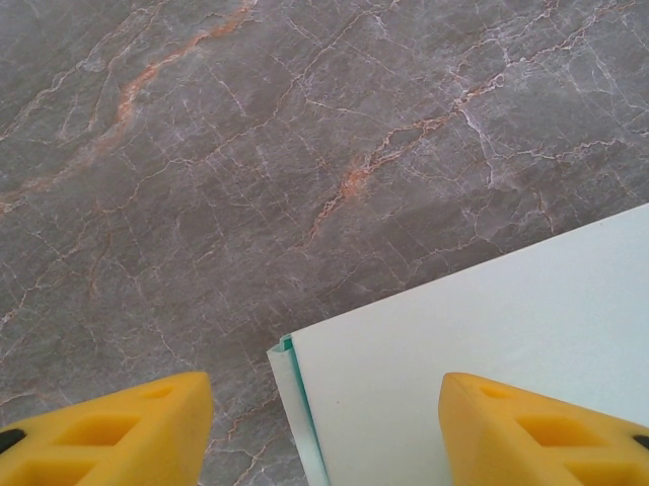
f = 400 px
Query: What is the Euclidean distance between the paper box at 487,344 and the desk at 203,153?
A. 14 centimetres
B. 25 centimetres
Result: A
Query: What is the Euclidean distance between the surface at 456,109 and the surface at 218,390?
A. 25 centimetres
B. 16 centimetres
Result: B
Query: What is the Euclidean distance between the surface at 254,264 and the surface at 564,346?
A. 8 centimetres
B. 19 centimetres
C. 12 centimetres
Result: C
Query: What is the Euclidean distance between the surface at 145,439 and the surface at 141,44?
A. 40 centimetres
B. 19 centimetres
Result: B
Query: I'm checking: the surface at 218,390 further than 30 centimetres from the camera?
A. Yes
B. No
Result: B
